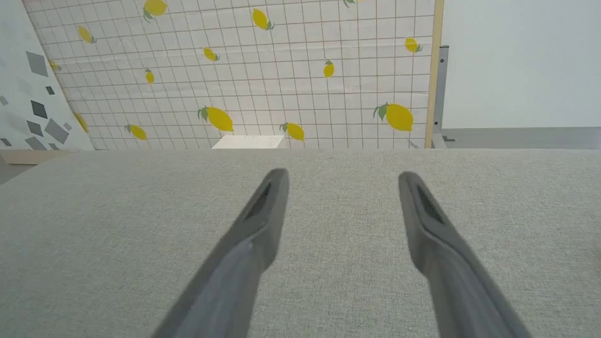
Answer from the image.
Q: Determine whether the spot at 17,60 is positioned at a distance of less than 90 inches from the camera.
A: Yes.
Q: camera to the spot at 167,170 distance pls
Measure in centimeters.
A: About 47.3 centimeters from the camera.
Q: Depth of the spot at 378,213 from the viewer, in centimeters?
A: Roughly 32.1 centimeters.
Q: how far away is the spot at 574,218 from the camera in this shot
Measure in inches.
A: I'd estimate 10.8 inches.
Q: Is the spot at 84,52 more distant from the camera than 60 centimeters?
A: Yes.
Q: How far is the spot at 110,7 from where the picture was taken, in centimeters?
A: Somewhere near 95.3 centimeters.
